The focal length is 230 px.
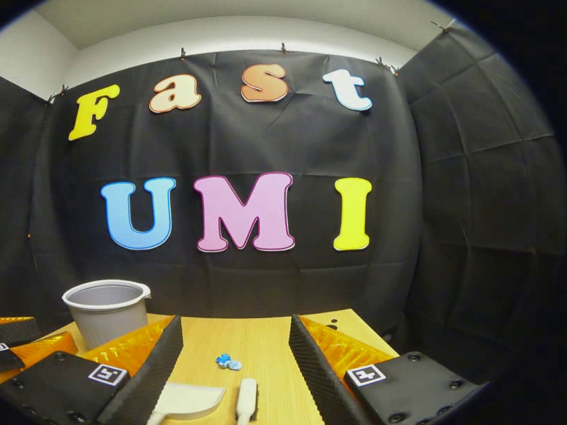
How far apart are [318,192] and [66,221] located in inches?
43.86

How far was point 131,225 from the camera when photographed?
73.0cm

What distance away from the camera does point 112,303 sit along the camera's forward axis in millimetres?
460

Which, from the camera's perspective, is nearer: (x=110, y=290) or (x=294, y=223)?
(x=110, y=290)

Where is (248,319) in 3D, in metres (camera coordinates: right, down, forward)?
(-0.123, 0.490, 0.809)

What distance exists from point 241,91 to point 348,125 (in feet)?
1.628

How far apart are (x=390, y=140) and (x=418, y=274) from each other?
702mm

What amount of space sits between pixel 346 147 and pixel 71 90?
4.748 feet

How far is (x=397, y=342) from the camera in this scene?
81.6 centimetres

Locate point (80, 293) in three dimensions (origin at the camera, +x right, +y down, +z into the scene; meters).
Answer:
(-0.530, 0.252, 0.378)

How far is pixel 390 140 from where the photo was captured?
0.948m

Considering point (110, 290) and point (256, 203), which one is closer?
point (110, 290)

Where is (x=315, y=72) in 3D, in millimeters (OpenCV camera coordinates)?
(207, -792, 925)

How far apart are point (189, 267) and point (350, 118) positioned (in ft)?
3.306

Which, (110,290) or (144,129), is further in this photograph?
(144,129)

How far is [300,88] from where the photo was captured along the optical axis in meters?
0.896

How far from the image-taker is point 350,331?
0.669 meters

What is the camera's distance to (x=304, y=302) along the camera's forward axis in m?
0.849

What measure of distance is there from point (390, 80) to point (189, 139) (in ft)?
3.816

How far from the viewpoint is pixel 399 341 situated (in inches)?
31.77

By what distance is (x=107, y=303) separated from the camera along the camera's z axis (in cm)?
45.0
